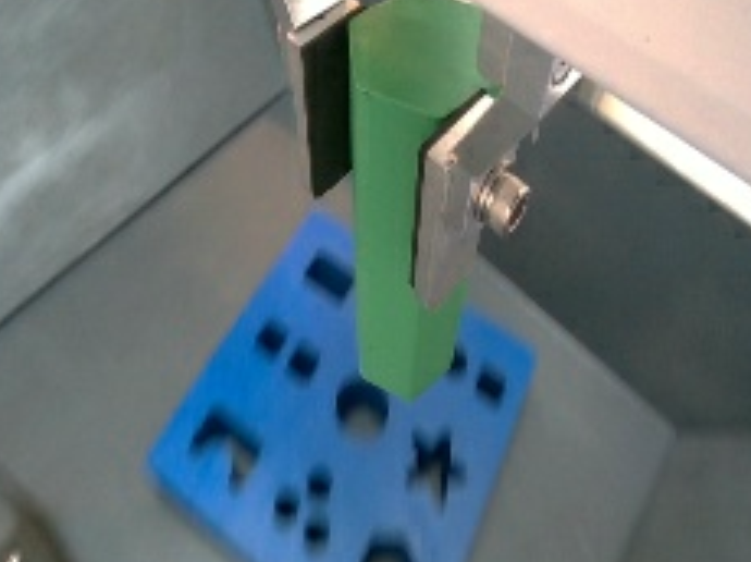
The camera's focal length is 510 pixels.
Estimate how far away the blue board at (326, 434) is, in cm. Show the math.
Actual size ≈ 22.9 cm
Edges: (212, 358), (476, 533)
Size in the image = √((476 − 212)² + (533 − 358)²) = 317 px
Distance = focal length × actual size / size in the image = 510 × 22.9 / 317 = 36.8 cm
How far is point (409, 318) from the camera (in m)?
0.154
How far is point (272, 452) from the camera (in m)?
0.385
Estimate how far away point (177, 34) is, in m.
0.561
